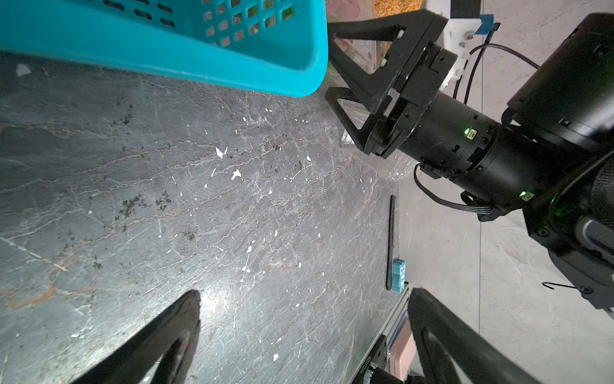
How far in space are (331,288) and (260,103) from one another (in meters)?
0.268

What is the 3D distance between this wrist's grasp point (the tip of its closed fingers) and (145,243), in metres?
0.126

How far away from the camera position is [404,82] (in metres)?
0.148

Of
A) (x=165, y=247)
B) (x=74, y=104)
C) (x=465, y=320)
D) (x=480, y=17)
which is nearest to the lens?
(x=74, y=104)

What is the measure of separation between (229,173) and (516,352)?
0.759 metres

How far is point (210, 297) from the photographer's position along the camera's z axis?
0.611 ft

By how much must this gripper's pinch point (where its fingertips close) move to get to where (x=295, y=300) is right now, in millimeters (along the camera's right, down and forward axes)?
(-14, 87, 175)

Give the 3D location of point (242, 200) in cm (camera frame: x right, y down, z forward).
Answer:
(-6.2, 1.5, 21.0)

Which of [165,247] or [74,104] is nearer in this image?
[74,104]

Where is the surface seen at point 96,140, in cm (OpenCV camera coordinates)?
(-12.8, -2.5, 13.1)

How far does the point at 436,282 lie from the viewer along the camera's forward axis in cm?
60.8

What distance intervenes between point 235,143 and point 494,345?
29.91 inches

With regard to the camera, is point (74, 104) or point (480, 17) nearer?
point (74, 104)

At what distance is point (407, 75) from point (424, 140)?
2.08 inches

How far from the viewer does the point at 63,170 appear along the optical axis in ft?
0.395

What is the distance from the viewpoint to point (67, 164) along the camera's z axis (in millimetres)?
122

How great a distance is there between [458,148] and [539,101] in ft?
0.167

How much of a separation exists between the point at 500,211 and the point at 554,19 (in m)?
0.530

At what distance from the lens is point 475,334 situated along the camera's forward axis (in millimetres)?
67

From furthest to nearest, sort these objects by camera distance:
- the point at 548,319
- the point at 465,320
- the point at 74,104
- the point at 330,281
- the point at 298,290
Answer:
1. the point at 465,320
2. the point at 548,319
3. the point at 330,281
4. the point at 298,290
5. the point at 74,104

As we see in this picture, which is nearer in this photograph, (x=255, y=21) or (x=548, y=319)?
(x=255, y=21)

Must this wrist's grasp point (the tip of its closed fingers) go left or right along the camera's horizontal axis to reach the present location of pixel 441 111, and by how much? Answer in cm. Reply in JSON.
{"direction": "right", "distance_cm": 10.4}

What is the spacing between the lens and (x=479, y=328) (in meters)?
0.555

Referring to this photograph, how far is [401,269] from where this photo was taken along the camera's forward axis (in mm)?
554

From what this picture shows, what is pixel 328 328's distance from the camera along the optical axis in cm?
32.8

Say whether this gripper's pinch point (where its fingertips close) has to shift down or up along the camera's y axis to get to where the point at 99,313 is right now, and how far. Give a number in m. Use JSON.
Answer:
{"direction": "down", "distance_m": 0.025}

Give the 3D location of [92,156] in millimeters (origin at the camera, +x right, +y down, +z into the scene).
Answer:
(-129, -16, 129)
